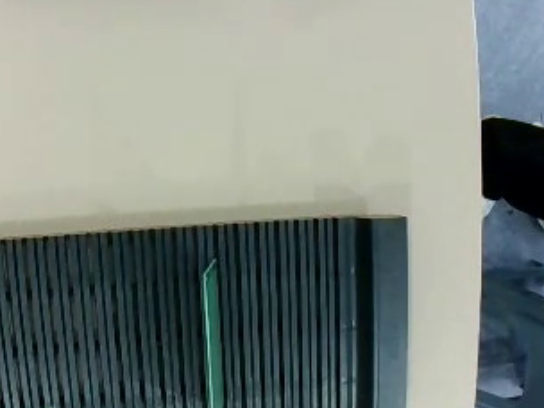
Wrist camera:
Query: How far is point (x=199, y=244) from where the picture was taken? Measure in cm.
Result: It's 47.5 centimeters away.
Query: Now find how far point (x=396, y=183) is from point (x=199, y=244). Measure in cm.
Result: Best guess: 17.6 centimeters.
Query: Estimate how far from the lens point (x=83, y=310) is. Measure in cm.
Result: Close to 45.7 centimeters.
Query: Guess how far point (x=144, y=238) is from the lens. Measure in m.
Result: 0.466 meters or so.
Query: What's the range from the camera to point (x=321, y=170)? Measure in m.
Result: It's about 0.517 meters away.
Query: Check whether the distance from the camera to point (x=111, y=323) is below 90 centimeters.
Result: Yes.
